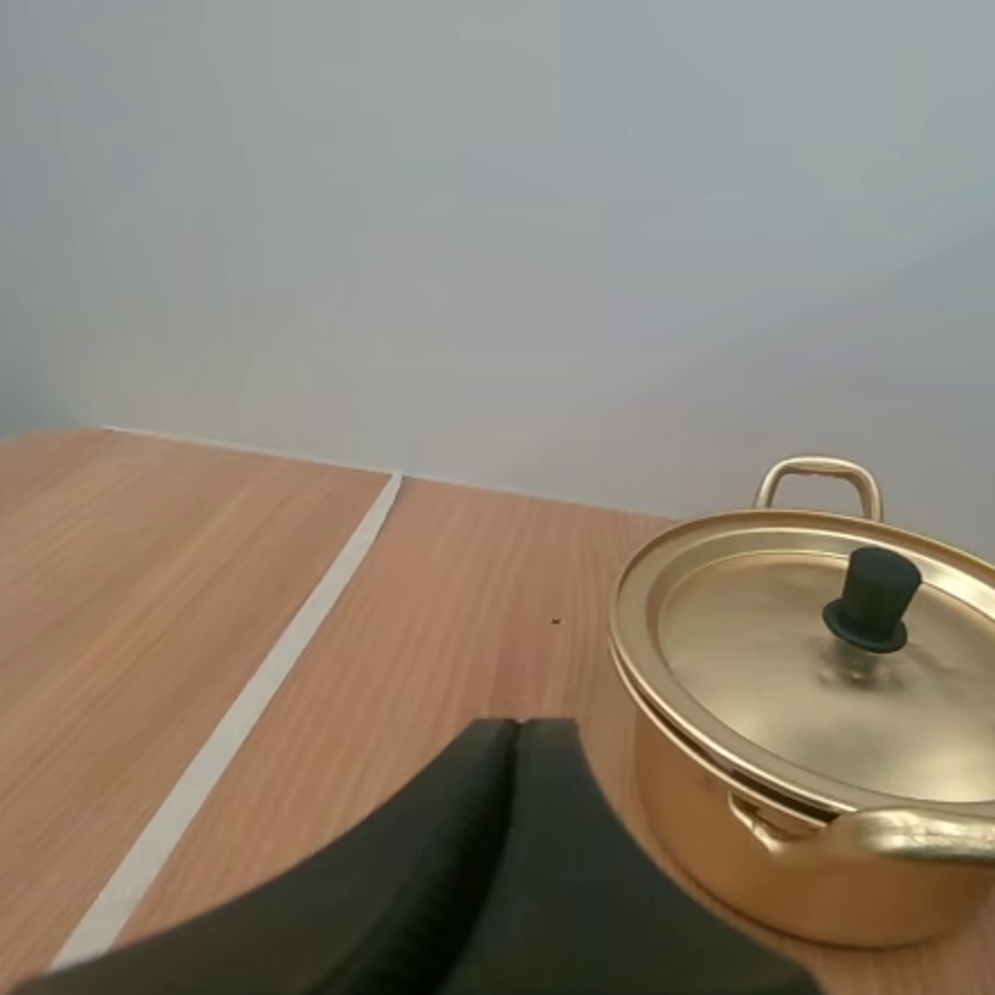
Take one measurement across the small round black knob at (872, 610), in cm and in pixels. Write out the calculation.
True size ≈ 3.2 cm
Endpoints: (855, 645), (900, 555)
Size in the image = √((900 - 855)² + (645 - 555)²) = 101 px
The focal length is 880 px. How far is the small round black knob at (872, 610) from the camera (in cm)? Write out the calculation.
Distance = focal length × true size / size in the image = 880 × 3.2 / 101 = 27.9 cm
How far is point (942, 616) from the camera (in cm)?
30.8
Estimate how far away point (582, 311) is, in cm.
45.0
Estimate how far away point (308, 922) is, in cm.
6.4
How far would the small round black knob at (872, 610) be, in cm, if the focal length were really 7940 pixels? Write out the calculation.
Distance = focal length × true size / size in the image = 7940 × 3.2 / 101 = 251.6 cm
